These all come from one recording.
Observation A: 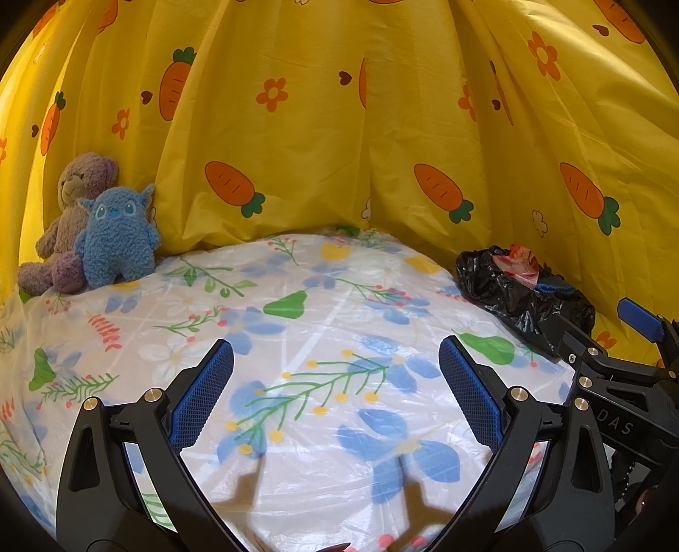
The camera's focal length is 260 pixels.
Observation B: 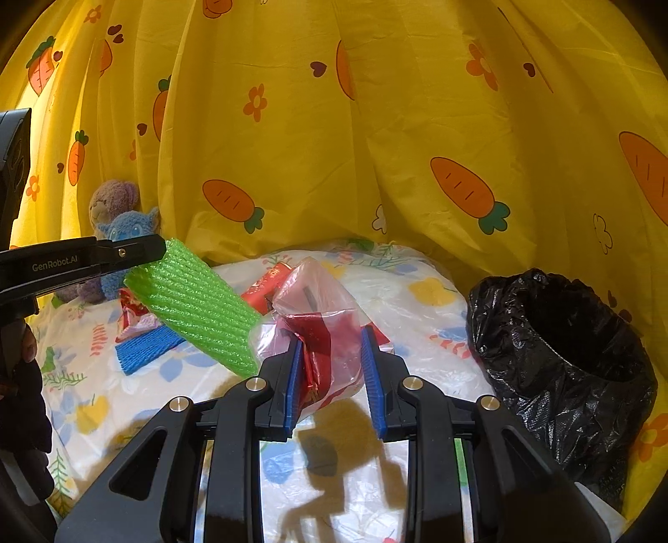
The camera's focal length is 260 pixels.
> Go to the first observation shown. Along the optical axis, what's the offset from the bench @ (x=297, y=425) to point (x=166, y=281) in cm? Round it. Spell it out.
Twenty-one centimetres.
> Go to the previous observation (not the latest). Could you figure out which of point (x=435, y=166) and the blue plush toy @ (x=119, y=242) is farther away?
Point (x=435, y=166).
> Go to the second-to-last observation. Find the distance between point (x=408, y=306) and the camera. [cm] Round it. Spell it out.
Thirty-nine centimetres.
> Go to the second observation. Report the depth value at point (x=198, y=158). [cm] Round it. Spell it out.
Forty-eight centimetres.
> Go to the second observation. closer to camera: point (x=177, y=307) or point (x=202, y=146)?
Point (x=177, y=307).
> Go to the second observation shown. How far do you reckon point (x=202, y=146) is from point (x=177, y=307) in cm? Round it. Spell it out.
Forty-eight centimetres.
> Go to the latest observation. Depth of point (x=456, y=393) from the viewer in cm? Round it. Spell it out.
Twenty-two centimetres.
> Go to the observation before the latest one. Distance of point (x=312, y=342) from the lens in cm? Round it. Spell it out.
Thirty centimetres.
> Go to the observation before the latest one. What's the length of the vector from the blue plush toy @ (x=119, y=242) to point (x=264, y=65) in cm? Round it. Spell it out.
Forty-nine centimetres.
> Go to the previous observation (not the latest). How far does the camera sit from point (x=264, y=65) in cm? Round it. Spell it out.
Forty-four centimetres.
